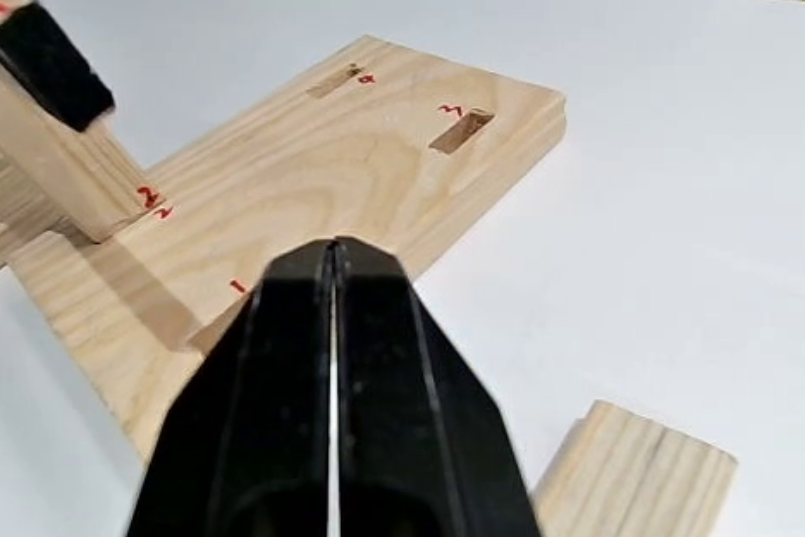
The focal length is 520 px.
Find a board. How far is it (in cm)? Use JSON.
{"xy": [389, 145], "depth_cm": 23.9}
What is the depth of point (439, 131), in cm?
23.9
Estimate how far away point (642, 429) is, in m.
0.14
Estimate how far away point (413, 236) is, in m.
0.20
